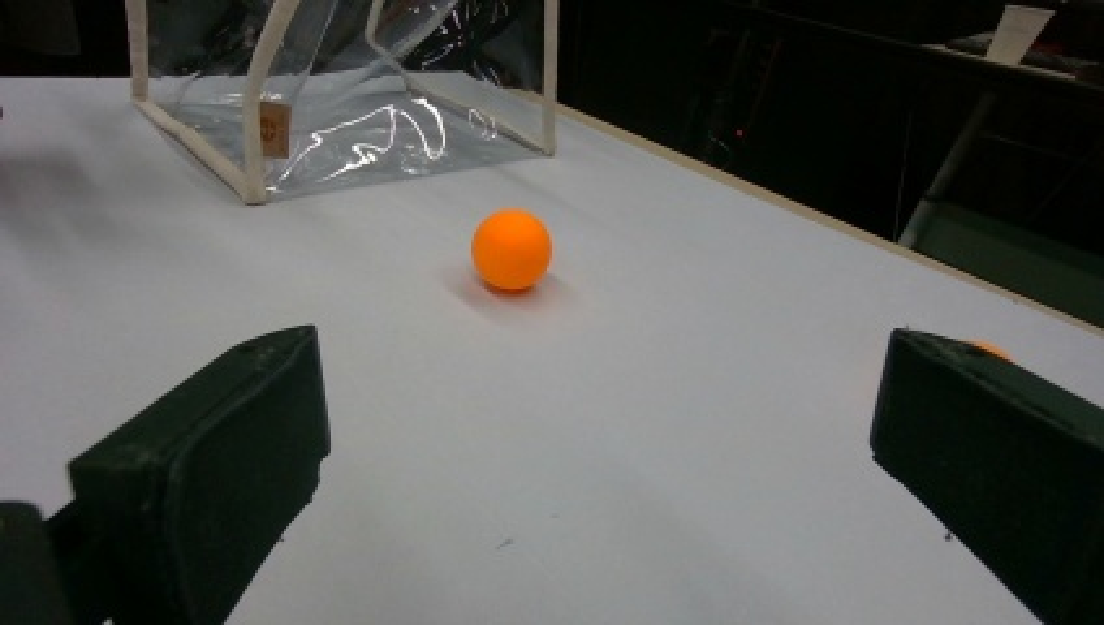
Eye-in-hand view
Looking at the image, the orange ping-pong ball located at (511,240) is positioned relative to the bag located at (399,115) in this vertical direction: down.
With the orange ping-pong ball as reference, camera depth of the bag located at (399,115): farther.
